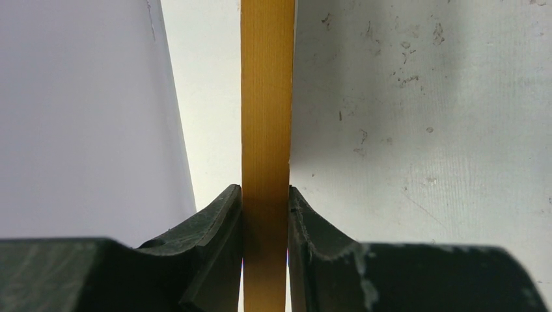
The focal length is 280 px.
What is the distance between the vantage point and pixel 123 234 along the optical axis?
52.8 cm

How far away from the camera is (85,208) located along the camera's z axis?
47.8 centimetres

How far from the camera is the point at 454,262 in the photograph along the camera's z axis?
32mm

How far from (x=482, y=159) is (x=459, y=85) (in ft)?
0.268

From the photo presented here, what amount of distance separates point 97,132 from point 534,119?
1.988 feet

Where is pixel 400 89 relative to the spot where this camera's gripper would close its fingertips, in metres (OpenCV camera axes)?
(0.153, -0.099, 0.178)

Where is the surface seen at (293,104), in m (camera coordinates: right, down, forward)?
(0.028, -0.082, 0.419)

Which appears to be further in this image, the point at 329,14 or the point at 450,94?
the point at 329,14

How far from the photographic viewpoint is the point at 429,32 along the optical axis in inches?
11.80

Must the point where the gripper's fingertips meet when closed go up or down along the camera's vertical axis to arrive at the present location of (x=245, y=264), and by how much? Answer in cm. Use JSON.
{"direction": "down", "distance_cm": 2.8}

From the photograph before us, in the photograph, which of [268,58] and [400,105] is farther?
[400,105]

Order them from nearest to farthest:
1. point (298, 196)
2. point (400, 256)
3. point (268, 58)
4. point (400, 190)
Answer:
point (400, 256) < point (268, 58) < point (298, 196) < point (400, 190)

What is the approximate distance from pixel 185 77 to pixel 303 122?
27.9cm

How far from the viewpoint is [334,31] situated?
361 millimetres

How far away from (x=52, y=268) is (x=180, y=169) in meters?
0.620

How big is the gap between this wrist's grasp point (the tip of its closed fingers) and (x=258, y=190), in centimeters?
3.7

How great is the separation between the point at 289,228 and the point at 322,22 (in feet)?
1.090

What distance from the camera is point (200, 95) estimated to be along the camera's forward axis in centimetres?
53.7

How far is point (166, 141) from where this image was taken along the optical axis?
23.93 inches

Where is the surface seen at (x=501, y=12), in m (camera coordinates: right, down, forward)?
(0.214, -0.139, 0.263)

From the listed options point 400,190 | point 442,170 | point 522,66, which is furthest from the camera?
point 400,190

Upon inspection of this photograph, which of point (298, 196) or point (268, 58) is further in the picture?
point (298, 196)

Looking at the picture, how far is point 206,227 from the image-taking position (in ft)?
0.289

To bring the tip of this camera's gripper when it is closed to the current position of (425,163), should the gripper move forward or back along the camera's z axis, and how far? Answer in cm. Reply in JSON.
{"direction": "forward", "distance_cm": 17.8}

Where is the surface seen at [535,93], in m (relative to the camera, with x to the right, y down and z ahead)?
(0.243, -0.061, 0.260)

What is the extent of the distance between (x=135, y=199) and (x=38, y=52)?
28.7 centimetres

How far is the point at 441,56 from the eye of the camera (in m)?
0.298
